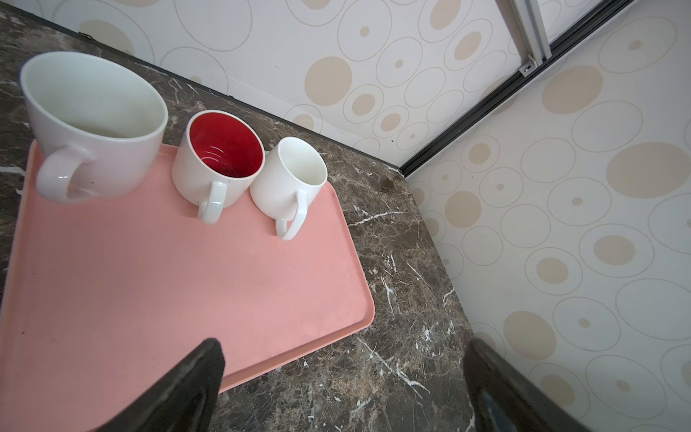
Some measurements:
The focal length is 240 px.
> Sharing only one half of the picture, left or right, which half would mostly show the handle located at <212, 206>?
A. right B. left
B
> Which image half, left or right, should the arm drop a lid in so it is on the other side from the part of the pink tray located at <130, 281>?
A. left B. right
B
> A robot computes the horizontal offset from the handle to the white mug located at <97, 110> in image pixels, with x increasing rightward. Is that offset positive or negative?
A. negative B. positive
A
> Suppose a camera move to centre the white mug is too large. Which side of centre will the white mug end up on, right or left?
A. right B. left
A
